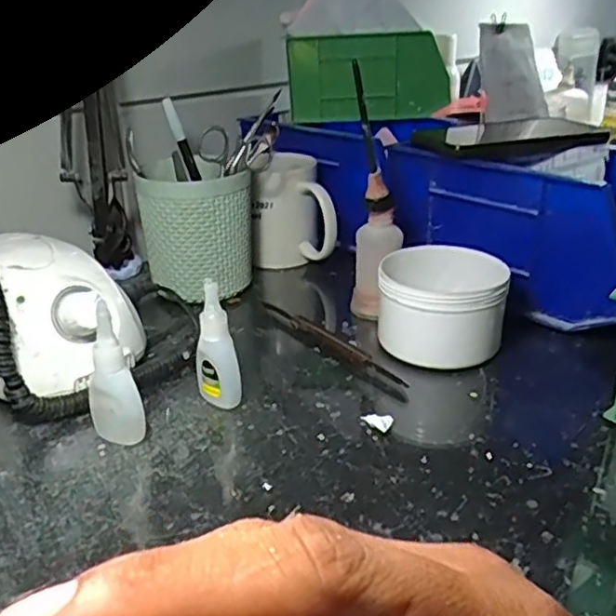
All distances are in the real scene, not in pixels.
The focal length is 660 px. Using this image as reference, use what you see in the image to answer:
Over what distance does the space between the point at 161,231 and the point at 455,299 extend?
9.59 inches

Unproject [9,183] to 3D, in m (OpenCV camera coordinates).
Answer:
(-0.278, -0.116, 0.618)

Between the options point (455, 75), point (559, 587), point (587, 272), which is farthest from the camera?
point (455, 75)

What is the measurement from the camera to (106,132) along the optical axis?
0.56 m

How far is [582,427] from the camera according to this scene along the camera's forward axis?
0.41 m

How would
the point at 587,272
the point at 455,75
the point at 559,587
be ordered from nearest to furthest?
1. the point at 559,587
2. the point at 587,272
3. the point at 455,75

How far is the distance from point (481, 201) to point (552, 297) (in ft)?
0.30

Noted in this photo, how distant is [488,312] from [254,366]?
0.17 meters

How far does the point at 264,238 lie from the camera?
0.62 metres

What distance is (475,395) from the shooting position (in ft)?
1.43

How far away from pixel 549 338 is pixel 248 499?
0.27 meters

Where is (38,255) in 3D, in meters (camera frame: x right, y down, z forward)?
(-0.185, -0.036, 0.455)

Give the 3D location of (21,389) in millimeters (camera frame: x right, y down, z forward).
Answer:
(-172, 49, 400)

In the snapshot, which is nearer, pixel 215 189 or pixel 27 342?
pixel 27 342

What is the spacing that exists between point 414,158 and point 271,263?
16.9cm

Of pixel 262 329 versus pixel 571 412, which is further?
pixel 262 329

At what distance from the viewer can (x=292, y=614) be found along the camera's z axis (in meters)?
0.10

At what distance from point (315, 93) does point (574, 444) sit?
0.43 metres

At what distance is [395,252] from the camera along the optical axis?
50.8 cm

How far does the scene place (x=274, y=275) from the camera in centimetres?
63.3

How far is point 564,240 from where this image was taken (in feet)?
1.59

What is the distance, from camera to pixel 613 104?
3.328 feet

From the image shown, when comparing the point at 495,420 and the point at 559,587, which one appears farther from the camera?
the point at 495,420
